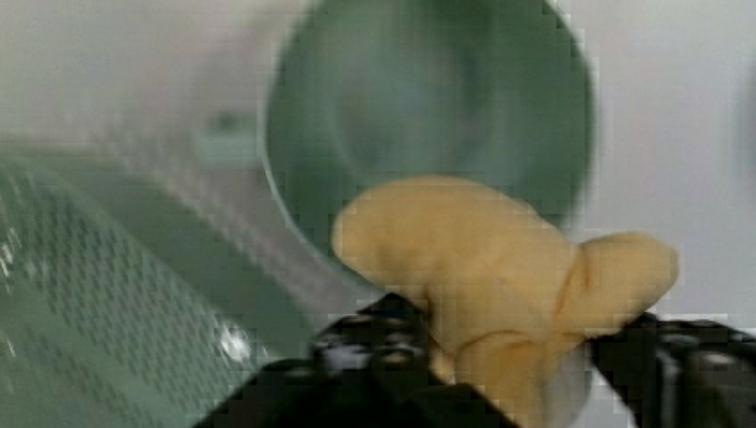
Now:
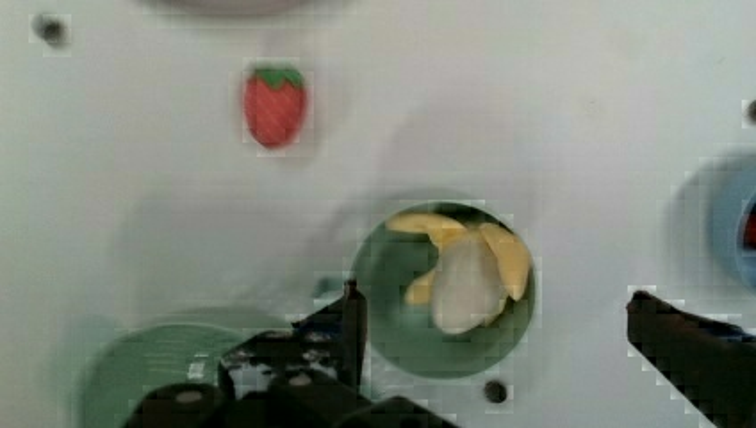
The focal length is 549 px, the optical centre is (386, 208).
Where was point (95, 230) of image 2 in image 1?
out of view
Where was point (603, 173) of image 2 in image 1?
out of view
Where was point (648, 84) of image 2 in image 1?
out of view
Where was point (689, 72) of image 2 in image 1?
out of view
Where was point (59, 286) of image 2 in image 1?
out of view
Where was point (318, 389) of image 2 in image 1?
on the gripper
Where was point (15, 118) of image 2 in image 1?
out of view
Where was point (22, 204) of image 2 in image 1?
out of view
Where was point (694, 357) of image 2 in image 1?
on the gripper
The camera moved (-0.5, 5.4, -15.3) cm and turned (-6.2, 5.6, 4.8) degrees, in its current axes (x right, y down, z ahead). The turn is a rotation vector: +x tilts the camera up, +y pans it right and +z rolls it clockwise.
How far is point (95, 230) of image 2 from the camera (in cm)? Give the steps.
Match in image 1: out of view, so can't triangulate
Depth by eye ≈ 38.0 cm
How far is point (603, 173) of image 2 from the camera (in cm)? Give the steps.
Match in image 1: out of view, so can't triangulate
Depth by eye ≈ 39.3 cm
